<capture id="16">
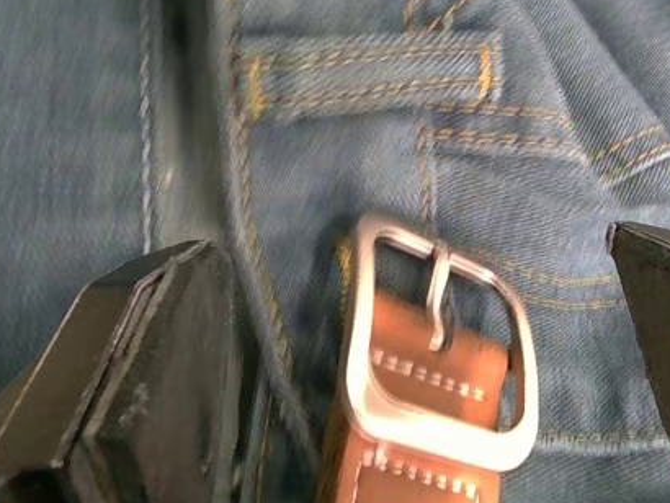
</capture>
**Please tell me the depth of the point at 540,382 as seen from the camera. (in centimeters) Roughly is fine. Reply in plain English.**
13 cm or so.

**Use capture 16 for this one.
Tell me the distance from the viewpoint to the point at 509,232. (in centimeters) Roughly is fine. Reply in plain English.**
The camera is 13 cm from the point at 509,232.

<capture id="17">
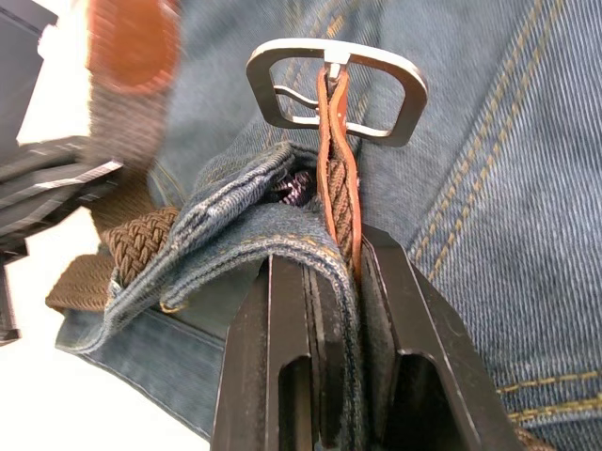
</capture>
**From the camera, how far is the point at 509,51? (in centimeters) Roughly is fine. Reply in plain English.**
The camera is 11 cm from the point at 509,51.

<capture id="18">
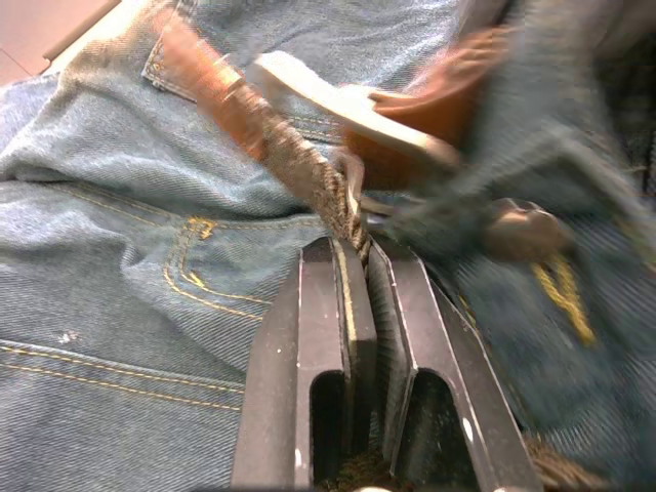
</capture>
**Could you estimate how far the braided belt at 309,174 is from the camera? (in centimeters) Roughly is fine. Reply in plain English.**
About 9 cm.

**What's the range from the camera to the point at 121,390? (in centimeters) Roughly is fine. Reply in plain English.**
Close to 13 cm.

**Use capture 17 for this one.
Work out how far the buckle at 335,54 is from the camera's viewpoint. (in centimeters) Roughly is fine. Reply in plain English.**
About 9 cm.

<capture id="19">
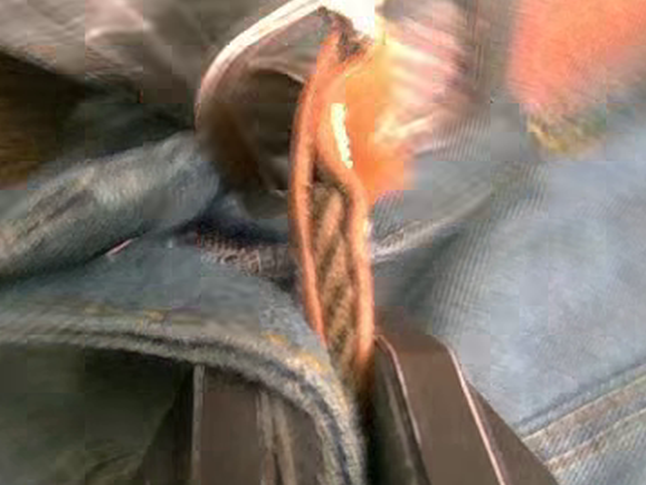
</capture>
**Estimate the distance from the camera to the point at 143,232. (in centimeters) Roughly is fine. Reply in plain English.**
Maybe 9 cm.

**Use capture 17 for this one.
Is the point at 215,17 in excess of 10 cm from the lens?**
yes

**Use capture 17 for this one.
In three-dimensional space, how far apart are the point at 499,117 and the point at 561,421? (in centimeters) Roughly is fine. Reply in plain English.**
Around 8 cm, point to point.

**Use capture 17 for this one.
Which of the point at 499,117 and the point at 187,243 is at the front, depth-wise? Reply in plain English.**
The nearer one is the point at 187,243.

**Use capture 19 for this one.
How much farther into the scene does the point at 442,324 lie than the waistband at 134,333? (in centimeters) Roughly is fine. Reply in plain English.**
Something like 5 cm.

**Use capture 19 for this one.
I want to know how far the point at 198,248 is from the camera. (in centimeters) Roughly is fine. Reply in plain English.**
About 9 cm.

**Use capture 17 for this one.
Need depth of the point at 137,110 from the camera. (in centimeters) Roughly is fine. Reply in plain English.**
Maybe 14 cm.

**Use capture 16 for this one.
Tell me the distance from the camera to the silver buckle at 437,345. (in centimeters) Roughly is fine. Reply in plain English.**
It's about 11 cm away.

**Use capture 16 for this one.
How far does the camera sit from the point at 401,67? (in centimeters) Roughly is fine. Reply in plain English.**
About 13 cm from the camera.

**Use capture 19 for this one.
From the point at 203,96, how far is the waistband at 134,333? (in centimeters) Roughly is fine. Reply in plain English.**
The distance is about 3 cm.

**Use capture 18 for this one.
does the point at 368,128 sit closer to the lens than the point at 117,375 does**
yes

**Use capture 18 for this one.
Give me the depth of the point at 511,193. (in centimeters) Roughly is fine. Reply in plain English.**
Depth: 8 cm.

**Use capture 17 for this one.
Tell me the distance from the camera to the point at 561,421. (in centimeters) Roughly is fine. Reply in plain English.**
Roughly 7 cm.

